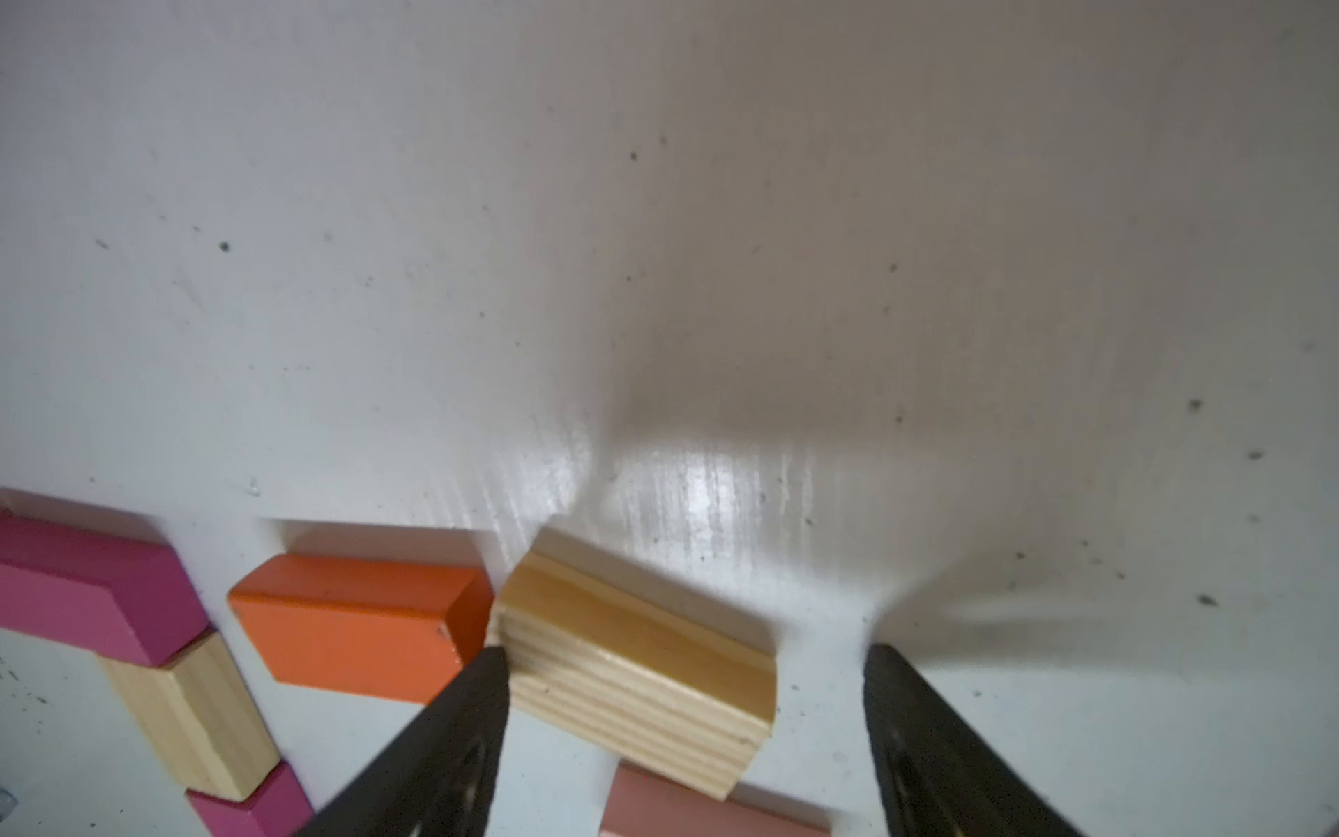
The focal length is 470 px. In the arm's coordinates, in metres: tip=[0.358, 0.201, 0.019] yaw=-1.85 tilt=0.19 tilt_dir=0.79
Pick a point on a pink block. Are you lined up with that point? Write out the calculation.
Pink block: pixel (123, 614)
Spot straight below the gripper: (681, 679)
Offset right in the image ≈ -0.147 m
Offset up in the image ≈ -0.010 m (measured in the arm's xy plane; from this camera angle, the point appears above the landing spot)
Image right, in the arm's axes = (cos(yaw), sin(yaw)) = (cos(-1.85), sin(-1.85)) = (-0.276, -0.961)
Image up, in the arm's axes = (-sin(yaw), cos(yaw)) = (0.961, -0.276)
Move = offset right * image right + offset up * image up = -0.147 * (-0.276, -0.961) + (-0.010) * (0.961, -0.276) = (0.031, 0.144) m
New position = tip + move = (0.358, 0.201) + (0.031, 0.144) = (0.389, 0.345) m
Length of the move = sqrt(0.031^2 + 0.144^2) = 0.147 m
Lined up (within 0.02 m)? 0.147 >= 0.02, so no
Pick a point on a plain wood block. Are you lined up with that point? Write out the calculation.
Plain wood block: pixel (188, 702)
Spot straight below the gripper: (681, 679)
Offset right in the image ≈ -0.147 m
Offset up in the image ≈ -0.044 m
Image right, in the arm's axes = (cos(yaw), sin(yaw)) = (cos(-1.85), sin(-1.85)) = (-0.276, -0.961)
Image up, in the arm's axes = (-sin(yaw), cos(yaw)) = (0.961, -0.276)
Move = offset right * image right + offset up * image up = -0.147 * (-0.276, -0.961) + (-0.044) * (0.961, -0.276) = (-0.002, 0.153) m
New position = tip + move = (0.358, 0.201) + (-0.002, 0.153) = (0.356, 0.354) m
Length of the move = sqrt((-0.002)^2 + 0.153^2) = 0.153 m
Lined up (within 0.02 m)? 0.153 >= 0.02, so no
